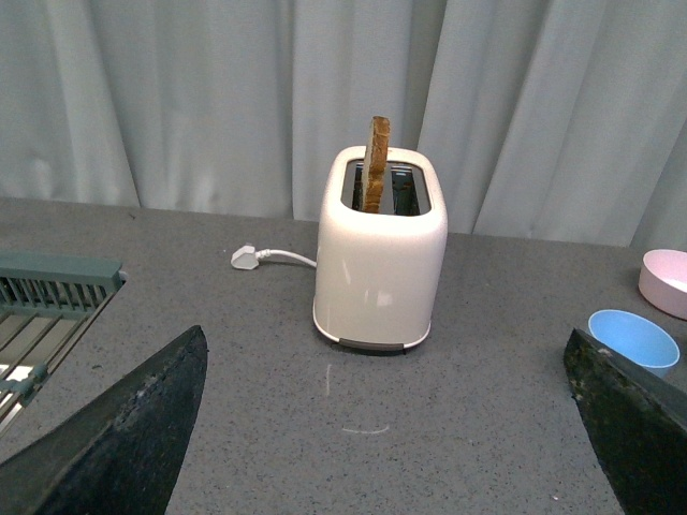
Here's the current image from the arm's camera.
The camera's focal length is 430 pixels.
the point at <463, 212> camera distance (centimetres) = 71.3
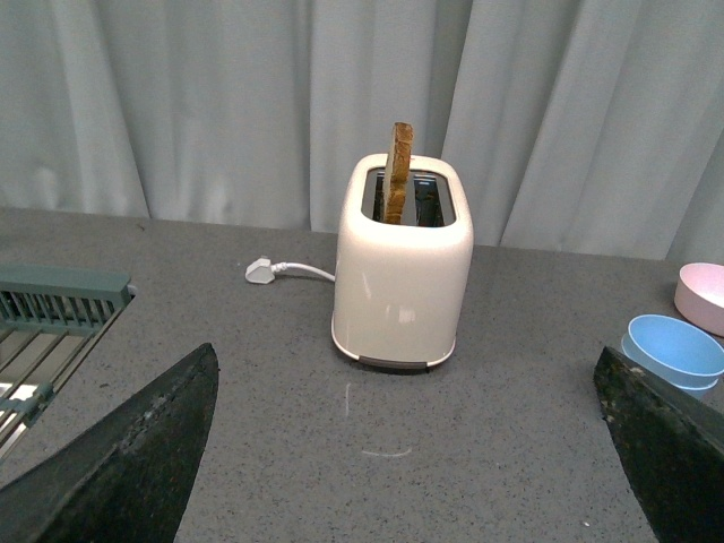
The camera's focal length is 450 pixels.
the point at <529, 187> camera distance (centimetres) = 65.7
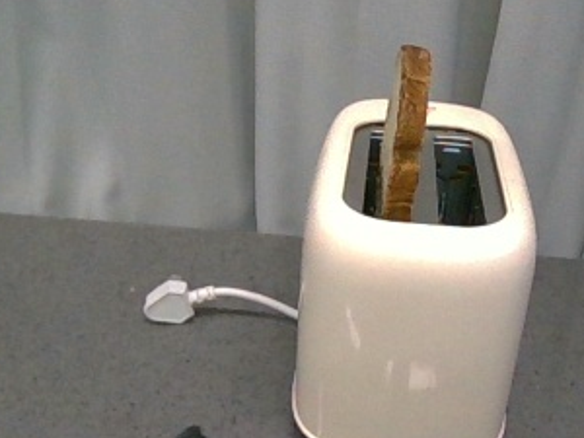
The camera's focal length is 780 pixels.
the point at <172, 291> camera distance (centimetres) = 60.1
